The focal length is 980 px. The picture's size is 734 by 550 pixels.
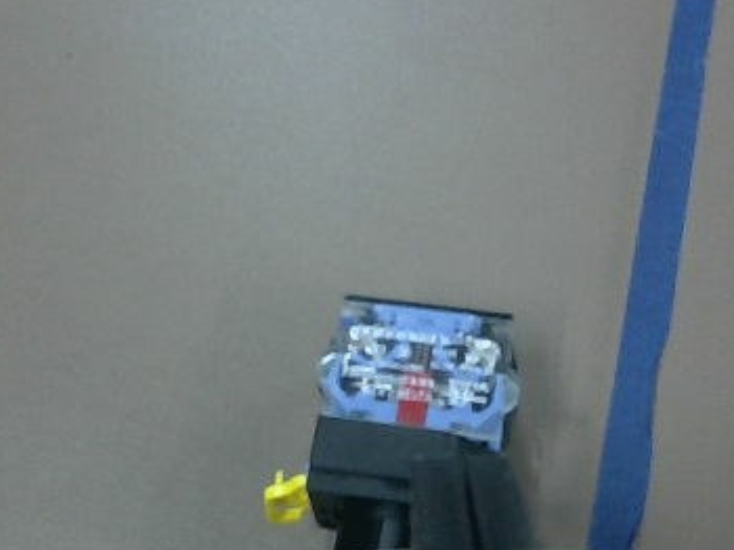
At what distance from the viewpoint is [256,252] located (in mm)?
222

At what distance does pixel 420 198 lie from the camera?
0.226 meters

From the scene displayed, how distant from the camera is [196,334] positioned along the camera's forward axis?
21.4cm

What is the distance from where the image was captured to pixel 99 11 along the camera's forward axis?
10.08 inches

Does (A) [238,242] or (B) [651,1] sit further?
(B) [651,1]

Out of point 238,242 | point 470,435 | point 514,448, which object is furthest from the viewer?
point 238,242

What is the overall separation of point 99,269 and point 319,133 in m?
0.060

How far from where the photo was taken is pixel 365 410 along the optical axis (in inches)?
6.71

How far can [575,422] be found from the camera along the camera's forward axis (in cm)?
20.0

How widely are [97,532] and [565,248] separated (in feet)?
0.378

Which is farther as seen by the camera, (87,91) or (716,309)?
(87,91)

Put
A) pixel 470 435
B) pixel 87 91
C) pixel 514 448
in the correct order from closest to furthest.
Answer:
pixel 470 435 < pixel 514 448 < pixel 87 91

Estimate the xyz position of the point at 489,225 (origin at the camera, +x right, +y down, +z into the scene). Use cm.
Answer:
(2.8, -1.1, 22.1)

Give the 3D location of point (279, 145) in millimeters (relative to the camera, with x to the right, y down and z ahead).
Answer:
(-21, -31, 234)

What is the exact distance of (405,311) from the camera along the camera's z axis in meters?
0.179

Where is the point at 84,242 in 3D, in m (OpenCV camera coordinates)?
(-0.064, -0.007, 0.226)

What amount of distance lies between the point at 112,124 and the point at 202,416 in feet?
0.260

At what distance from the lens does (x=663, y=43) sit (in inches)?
9.50

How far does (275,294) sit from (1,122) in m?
0.085

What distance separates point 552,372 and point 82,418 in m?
0.099

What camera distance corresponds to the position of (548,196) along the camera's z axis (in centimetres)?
22.4

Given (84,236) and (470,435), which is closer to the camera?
(470,435)
